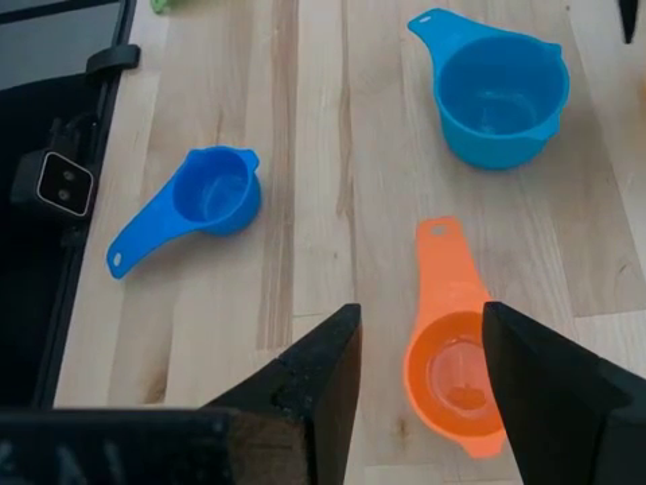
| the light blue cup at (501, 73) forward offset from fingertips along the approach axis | 23.9 cm |
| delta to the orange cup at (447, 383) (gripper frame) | Right: 3.1 cm / down: 11.6 cm / forward: 12.3 cm |
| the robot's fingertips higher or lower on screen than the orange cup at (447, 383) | Higher |
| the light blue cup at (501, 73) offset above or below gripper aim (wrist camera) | Up: 6.2 cm |
